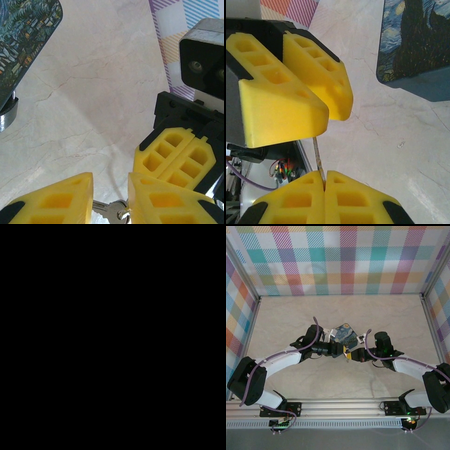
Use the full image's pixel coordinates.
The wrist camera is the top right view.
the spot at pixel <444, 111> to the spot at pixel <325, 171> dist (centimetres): 22.0
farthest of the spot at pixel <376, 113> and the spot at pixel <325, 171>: spot at pixel <325, 171>
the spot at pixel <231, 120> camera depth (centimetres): 8.2
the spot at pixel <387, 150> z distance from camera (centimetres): 23.4
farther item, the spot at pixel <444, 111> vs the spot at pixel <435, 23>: spot at pixel <444, 111>
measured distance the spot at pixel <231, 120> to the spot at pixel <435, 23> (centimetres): 14.4
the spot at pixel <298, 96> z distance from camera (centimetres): 7.6
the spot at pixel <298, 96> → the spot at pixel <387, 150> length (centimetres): 18.4
